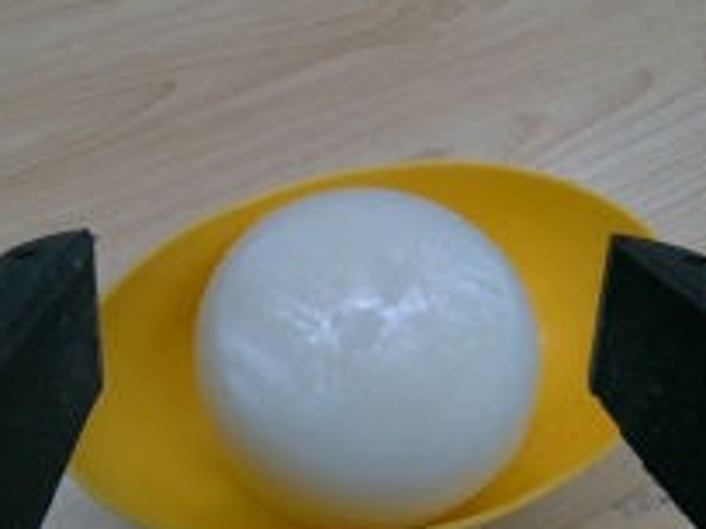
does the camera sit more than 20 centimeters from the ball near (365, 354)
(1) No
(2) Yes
1
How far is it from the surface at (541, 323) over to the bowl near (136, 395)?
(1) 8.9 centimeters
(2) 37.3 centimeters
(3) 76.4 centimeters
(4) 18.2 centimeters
1
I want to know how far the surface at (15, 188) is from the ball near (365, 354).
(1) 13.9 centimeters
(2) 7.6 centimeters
1
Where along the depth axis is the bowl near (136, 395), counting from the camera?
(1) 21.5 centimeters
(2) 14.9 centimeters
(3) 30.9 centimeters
2
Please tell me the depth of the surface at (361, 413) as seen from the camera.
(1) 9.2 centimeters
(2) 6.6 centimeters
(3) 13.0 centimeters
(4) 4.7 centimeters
3
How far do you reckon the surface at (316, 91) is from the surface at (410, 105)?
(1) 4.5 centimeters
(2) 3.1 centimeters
2
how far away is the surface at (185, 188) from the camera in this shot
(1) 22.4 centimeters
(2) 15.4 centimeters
1
